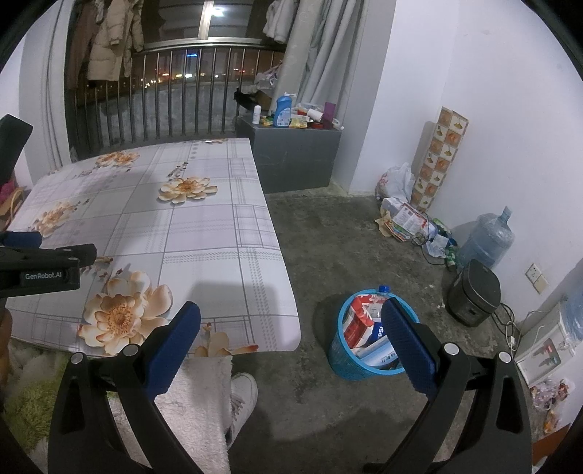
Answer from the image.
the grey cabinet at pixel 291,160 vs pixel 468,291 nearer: pixel 468,291
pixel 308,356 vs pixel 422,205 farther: pixel 422,205
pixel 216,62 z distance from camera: 166.7 centimeters
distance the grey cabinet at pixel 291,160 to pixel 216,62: 161.7 centimeters
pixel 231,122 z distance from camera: 221.4 centimeters
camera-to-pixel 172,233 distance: 28.2 centimeters
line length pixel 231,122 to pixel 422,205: 209.8 centimeters
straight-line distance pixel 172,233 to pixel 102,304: 13.9 centimeters
